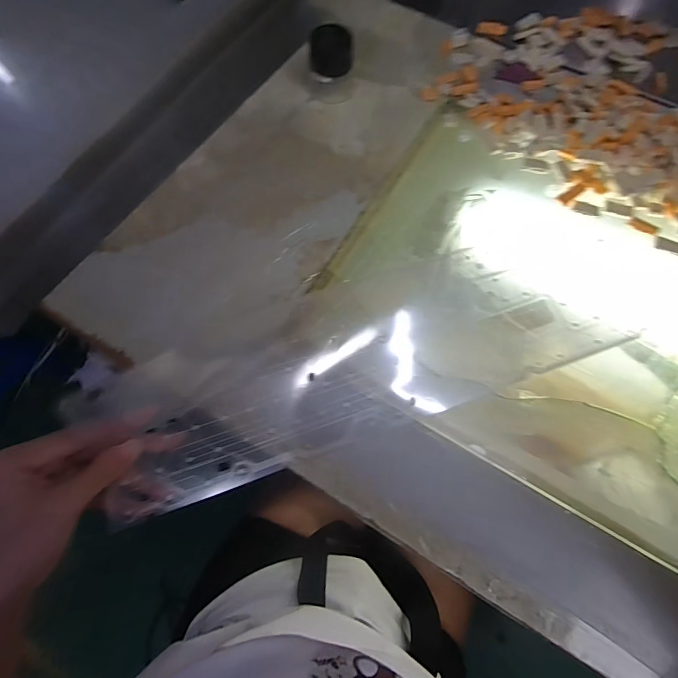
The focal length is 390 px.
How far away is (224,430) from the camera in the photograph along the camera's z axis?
26.7 centimetres

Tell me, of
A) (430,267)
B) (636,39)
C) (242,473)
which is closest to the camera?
(242,473)

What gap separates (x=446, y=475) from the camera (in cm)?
27.4

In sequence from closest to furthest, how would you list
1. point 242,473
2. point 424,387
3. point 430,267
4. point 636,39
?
point 242,473
point 424,387
point 430,267
point 636,39

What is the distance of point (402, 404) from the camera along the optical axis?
287 millimetres

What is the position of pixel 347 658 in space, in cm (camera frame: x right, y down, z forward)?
(0.5, 19.5, 23.9)

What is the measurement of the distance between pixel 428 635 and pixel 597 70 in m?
0.595

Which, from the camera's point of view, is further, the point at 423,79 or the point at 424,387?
the point at 423,79

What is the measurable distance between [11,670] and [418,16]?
63.1 cm

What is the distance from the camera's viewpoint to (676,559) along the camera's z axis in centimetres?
25.4

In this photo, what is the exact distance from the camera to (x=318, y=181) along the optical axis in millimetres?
356

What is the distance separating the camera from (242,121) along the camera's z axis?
0.379 m

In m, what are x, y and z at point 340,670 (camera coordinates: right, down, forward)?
(0.001, 0.193, 0.228)

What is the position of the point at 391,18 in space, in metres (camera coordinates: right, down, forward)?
(0.056, -0.341, 0.417)

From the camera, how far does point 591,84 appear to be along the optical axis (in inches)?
14.68

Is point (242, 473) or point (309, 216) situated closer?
point (242, 473)

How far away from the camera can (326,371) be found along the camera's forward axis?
28.4 centimetres

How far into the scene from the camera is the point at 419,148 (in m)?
0.368

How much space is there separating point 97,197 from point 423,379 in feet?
0.962

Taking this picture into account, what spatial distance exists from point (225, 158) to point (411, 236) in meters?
0.188

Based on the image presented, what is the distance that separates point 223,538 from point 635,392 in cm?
47.4

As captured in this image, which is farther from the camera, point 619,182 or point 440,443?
point 619,182

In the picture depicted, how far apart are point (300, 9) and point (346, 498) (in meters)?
0.457
